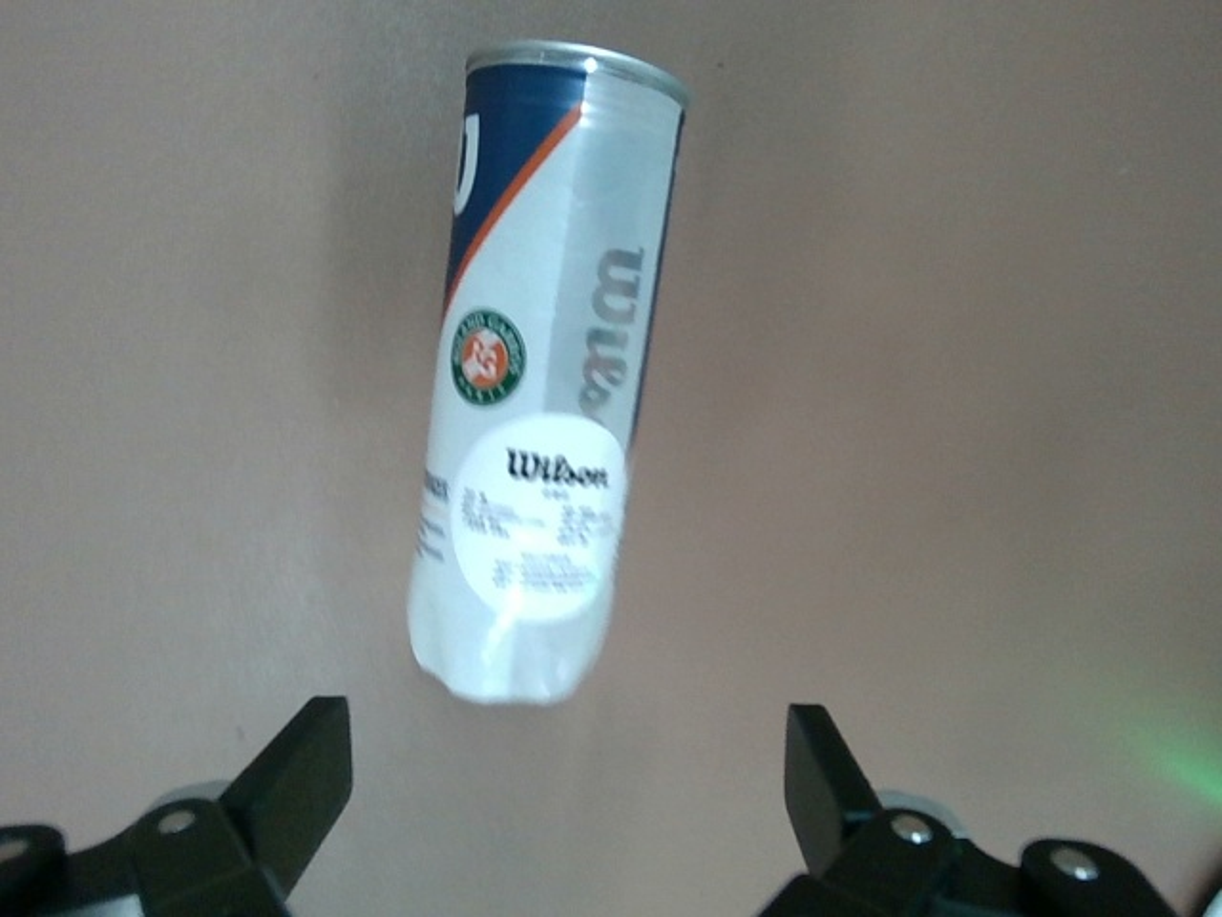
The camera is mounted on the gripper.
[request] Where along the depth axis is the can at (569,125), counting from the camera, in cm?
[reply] 21.8 centimeters.
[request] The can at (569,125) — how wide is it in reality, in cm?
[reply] 6.7 centimeters.
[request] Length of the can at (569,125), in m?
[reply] 0.211 meters.
